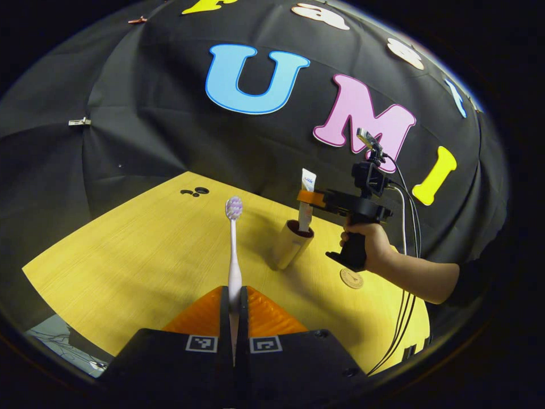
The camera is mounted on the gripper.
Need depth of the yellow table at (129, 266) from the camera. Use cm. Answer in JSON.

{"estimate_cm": 22.5}

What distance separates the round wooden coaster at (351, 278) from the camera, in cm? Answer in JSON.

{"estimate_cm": 44.7}

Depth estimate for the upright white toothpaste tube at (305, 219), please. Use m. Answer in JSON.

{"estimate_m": 0.382}

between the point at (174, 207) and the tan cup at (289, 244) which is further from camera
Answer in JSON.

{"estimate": "point at (174, 207)"}

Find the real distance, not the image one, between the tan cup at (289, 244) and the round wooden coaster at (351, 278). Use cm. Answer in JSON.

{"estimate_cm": 25.4}

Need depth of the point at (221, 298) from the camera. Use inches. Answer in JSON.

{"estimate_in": 4.0}

